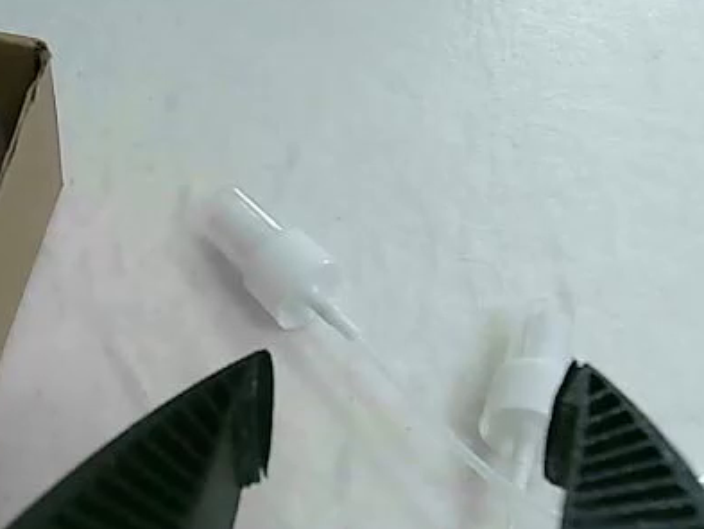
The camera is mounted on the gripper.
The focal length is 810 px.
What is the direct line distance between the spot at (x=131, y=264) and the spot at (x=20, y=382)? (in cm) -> 4.5 centimeters
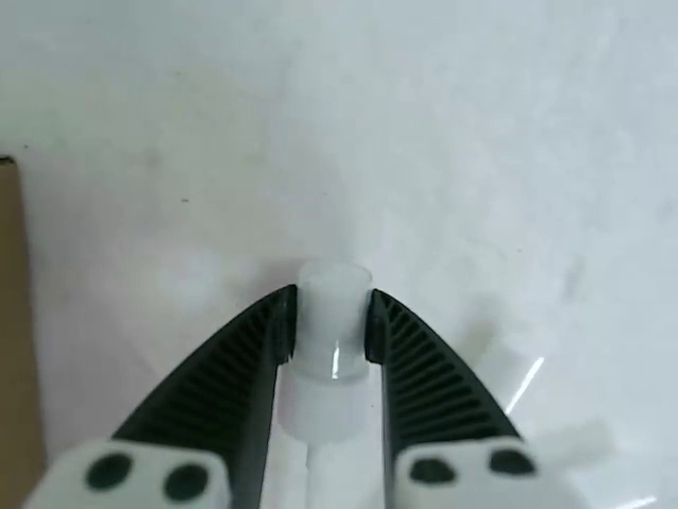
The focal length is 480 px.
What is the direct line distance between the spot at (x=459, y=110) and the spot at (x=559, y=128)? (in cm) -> 2.6 centimeters
